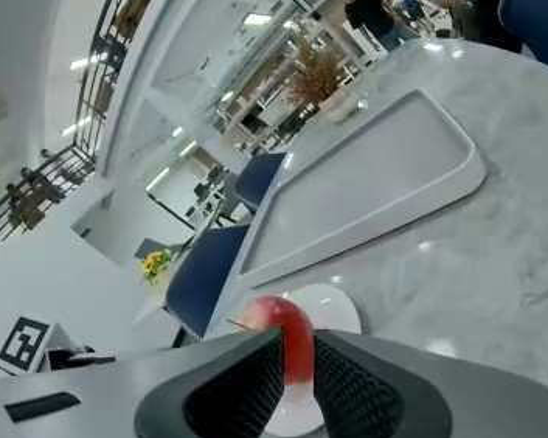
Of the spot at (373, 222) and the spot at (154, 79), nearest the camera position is the spot at (373, 222).
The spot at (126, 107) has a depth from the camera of 299 cm.
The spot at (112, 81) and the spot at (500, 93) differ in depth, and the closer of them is the spot at (500, 93).
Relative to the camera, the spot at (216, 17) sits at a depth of 294 cm.
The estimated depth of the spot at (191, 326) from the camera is 50 cm.
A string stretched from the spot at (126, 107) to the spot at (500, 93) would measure 399 cm.
